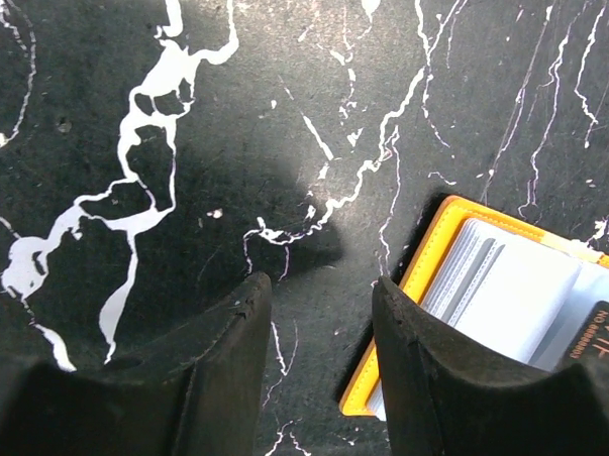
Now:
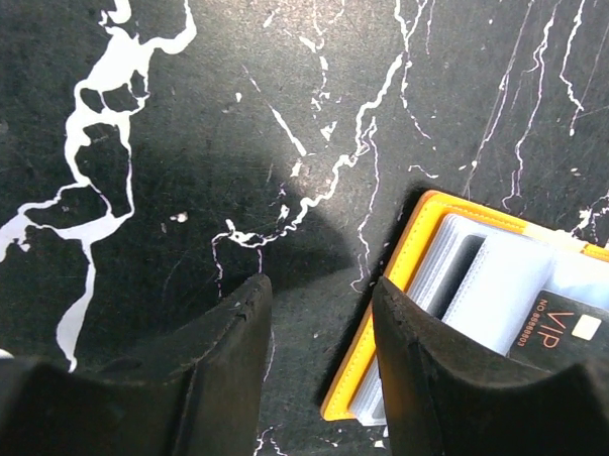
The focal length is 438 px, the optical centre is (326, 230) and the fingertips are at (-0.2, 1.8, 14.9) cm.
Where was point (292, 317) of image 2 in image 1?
[315, 313]
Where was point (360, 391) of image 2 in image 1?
[377, 388]
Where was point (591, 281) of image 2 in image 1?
out of view
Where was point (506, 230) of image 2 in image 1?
[525, 237]
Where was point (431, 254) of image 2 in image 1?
[451, 257]
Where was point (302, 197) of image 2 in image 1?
[328, 198]
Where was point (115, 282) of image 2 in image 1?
[154, 272]
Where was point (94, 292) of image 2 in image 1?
[135, 280]
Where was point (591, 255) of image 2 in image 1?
[607, 266]
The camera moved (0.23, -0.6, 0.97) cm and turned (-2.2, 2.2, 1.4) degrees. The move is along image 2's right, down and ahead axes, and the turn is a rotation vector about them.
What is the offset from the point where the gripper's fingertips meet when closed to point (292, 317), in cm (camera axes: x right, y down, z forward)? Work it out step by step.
In image 1: (315, 313)
Lens distortion: small
Without the rotation = (315, 313) rotated by (2.2, -2.2, -1.4) degrees = (300, 296)
Disparity in y = 296 - 317 = -21 px
Pixels from centre = 296 - 230 = 66 px
Depth = (focal length * move down - pixels from centre * move ahead) / disparity = (438 * (-0.6) - 66 * 0.97) / (-21) = (-262.8 - 64.02) / (-21) = -326.82 / (-21) = 15.6 cm
Right of the camera = (x - centre x) * depth / focal length = (292 - 326) * 15.6 / 438 = -1.2 cm
Down from the camera = (y - centre y) * depth / focal length = (317 - 230) * 15.6 / 438 = 3.1 cm
From the fingertips = (right, down, depth) - fingertips = (-1.2, 3.1, 15.6) - (-0.2, 1.8, 14.9) = (-1.0, 1.3, 0.7) cm
Between the fingers? maybe
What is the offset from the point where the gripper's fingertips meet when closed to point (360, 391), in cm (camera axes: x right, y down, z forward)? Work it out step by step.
In image 1: (377, 388)
Lens distortion: small
Without the rotation = (377, 388) rotated by (2.2, -2.2, -1.4) degrees = (363, 368)
Disparity in y = 368 - 391 = -23 px
Pixels from centre = 368 - 230 = 138 px
Depth = (focal length * move down - pixels from centre * move ahead) / disparity = (438 * (-0.6) - 138 * 0.97) / (-23) = (-262.8 - 133.86) / (-23) = -396.66 / (-23) = 17.2 cm
Right of the camera = (x - centre x) * depth / focal length = (360 - 326) * 17.2 / 438 = 1.3 cm
Down from the camera = (y - centre y) * depth / focal length = (391 - 230) * 17.2 / 438 = 6.3 cm
From the fingertips = (right, down, depth) - fingertips = (1.3, 6.3, 17.2) - (-0.2, 1.8, 14.9) = (1.5, 4.5, 2.3) cm
Between the fingers? no
